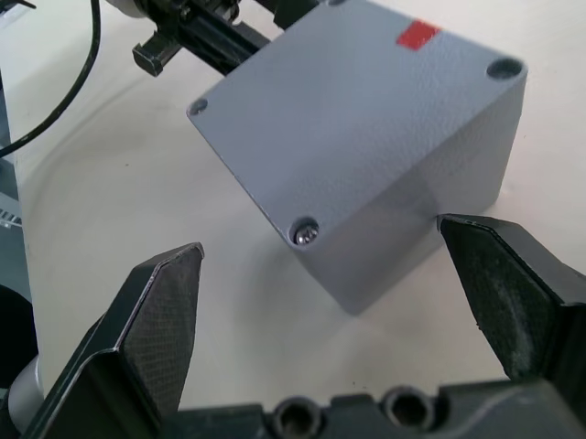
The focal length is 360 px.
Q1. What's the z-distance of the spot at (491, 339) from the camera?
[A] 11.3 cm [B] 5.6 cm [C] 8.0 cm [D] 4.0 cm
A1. [C] 8.0 cm

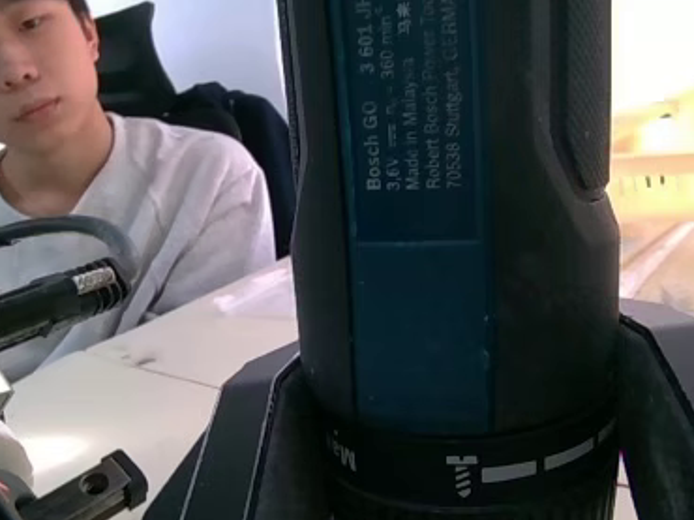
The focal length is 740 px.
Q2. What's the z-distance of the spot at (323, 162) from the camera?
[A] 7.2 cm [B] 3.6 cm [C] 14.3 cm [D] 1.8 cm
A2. [A] 7.2 cm

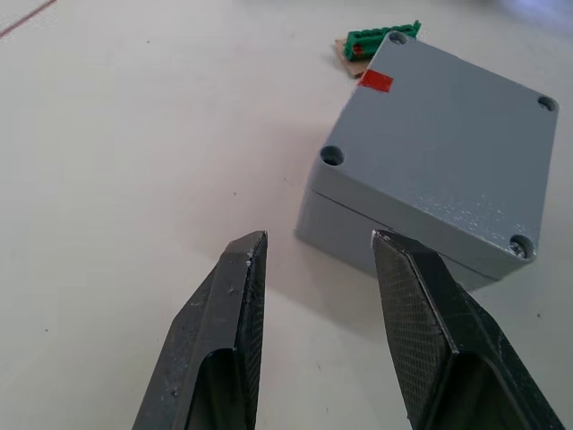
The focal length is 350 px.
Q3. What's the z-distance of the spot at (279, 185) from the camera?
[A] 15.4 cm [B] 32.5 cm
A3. [A] 15.4 cm

